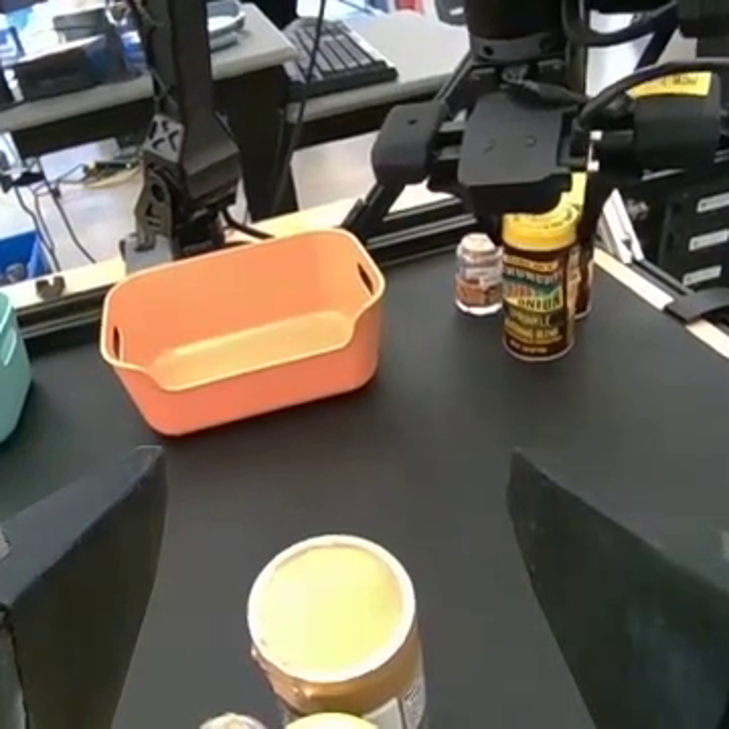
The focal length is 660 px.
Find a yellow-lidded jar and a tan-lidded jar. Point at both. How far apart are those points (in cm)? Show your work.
Yellow-lidded jar: at (539, 235), depth ≈ 42.3 cm
Tan-lidded jar: at (331, 598), depth ≈ 23.2 cm
Difference across the image ≈ 22.5 cm
Depth difference = 42.3 − 23.2 = 19.1 cm
Distance = √(difference across the image² + depth difference²) = √(22.5² + 19.1²) = 29.5 cm
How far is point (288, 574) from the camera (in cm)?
24.3
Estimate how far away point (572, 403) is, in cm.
45.0
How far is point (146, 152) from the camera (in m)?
0.566
